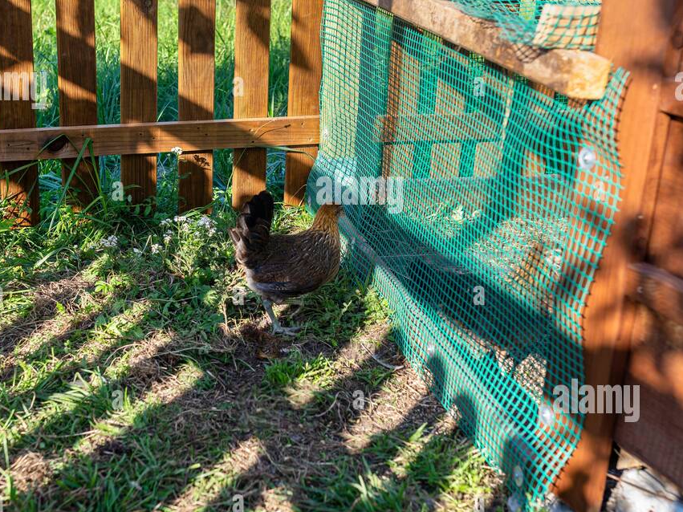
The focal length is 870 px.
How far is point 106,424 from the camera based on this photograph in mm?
3100

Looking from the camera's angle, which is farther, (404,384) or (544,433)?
(404,384)

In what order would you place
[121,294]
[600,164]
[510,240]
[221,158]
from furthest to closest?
[221,158] > [121,294] > [510,240] > [600,164]

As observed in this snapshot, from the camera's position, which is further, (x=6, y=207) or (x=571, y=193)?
(x=6, y=207)

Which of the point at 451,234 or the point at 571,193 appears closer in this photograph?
the point at 571,193

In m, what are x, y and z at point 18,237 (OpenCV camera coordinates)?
(-1.58, -0.09, 4.30)

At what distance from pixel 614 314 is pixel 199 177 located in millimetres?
2766

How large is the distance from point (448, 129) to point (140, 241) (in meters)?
1.77

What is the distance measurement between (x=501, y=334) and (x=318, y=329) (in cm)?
96

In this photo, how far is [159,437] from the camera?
3.07 meters

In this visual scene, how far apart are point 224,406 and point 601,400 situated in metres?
1.41

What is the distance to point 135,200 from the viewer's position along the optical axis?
4.63m

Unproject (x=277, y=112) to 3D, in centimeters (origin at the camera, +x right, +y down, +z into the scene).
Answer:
(-42, -94, 571)

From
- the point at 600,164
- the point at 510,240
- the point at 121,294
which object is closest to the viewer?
the point at 600,164

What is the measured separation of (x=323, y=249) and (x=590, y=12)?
5.64 feet

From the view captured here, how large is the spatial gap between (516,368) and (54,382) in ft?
5.73

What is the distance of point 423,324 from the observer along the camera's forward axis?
3.58 metres

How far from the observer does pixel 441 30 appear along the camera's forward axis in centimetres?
311

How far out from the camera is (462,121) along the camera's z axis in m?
3.43

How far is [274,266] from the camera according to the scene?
3788mm

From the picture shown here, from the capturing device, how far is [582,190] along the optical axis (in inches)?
102

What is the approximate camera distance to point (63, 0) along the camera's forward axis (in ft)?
13.6

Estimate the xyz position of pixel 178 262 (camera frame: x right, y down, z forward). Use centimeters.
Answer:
(-79, 3, 426)
